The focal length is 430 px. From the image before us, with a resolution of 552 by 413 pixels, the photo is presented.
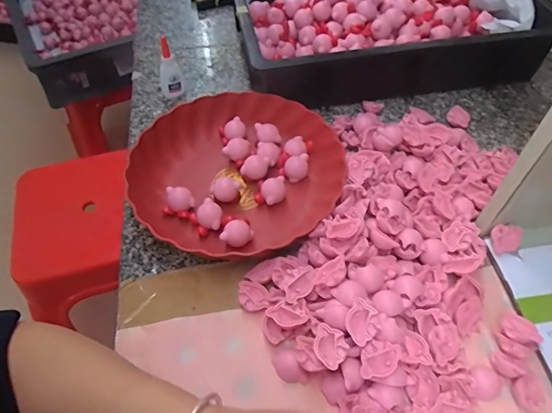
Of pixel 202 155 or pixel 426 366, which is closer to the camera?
pixel 426 366

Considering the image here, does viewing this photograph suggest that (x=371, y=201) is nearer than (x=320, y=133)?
Yes

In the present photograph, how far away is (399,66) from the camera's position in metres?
0.605

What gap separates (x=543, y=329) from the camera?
1.290 ft

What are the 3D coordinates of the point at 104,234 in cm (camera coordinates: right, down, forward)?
(-32.8, 5.3, 82.7)

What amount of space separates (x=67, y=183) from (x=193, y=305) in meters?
0.529

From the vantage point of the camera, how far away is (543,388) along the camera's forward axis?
37.5cm

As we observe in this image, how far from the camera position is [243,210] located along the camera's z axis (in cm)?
50.5

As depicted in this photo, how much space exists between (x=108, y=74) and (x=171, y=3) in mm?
267

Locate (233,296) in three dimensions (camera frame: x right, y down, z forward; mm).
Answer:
(-42, 89, 427)

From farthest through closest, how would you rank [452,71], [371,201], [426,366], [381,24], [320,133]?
[452,71] → [381,24] → [320,133] → [371,201] → [426,366]

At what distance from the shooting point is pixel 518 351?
38.2cm

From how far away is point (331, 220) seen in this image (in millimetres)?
432

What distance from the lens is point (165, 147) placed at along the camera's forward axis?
52.8 cm

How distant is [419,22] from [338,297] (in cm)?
44.6

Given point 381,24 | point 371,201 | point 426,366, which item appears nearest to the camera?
point 426,366

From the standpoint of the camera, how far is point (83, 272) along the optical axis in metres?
0.731

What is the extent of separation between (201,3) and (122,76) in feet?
1.045

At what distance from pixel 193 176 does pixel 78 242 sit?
15.40 inches

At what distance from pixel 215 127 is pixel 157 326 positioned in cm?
26.8

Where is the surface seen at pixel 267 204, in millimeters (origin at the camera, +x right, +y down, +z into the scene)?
(-10, -2, 500)

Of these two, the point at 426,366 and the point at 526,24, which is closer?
the point at 426,366

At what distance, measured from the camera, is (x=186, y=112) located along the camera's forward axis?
21.27 inches
